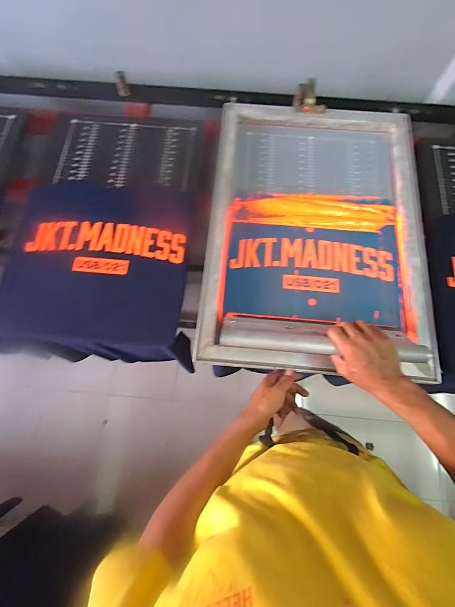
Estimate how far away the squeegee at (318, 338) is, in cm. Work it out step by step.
Edges: (220, 331), (429, 349)
True size ≈ 38.1 cm
Size in pixels = √((429 - 220)² + (349 - 331)²) = 210 px
Focal length ≈ 290 px
Distance from the camera = focal length × true size / size in pixels = 290 × 38.1 / 210 = 52.6 cm
